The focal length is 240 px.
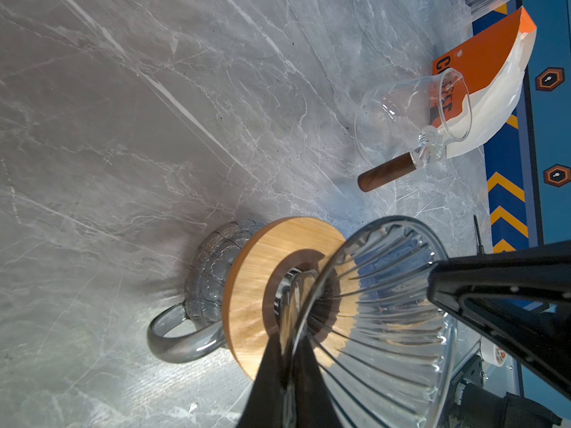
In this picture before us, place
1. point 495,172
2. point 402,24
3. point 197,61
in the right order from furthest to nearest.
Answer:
1. point 495,172
2. point 402,24
3. point 197,61

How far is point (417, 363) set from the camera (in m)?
0.14

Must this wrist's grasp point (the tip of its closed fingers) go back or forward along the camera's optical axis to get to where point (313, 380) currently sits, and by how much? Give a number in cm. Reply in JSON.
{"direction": "back", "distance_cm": 2.6}

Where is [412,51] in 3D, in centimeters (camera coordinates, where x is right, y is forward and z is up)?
(22.5, 41.4, 26.8)

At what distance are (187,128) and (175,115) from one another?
1.4 centimetres

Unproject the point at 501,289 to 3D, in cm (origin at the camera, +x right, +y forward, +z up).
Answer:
(9.9, 10.9, -3.2)

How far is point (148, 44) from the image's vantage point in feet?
0.67

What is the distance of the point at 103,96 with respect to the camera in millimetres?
187

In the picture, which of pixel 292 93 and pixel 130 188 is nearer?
pixel 130 188

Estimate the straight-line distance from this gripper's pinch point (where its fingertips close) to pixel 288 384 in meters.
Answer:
0.02

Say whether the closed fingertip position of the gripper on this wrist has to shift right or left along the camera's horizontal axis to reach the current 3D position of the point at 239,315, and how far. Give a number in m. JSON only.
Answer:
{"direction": "left", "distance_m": 0.025}

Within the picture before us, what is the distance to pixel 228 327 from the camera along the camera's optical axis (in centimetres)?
12.9

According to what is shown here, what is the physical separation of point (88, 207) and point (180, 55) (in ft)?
0.47

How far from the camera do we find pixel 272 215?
0.866 feet

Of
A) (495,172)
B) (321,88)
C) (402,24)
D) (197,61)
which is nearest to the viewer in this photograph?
(197,61)

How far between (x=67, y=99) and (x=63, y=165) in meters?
0.05

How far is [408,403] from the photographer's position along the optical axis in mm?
131

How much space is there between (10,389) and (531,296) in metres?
0.30

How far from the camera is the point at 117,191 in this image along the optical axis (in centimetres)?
19.2

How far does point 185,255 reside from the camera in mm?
218

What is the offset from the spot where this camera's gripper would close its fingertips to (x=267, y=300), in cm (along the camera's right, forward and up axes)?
(-1.1, 4.5, 0.2)

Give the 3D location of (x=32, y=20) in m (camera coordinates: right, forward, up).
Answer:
(-0.176, 0.167, 0.126)

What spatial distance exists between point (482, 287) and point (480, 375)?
23.53 inches

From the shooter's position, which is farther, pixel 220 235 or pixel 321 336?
pixel 220 235

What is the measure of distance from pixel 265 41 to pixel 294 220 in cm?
21.5

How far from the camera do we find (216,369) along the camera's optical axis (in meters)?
0.23

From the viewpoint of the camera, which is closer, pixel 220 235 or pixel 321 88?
pixel 220 235
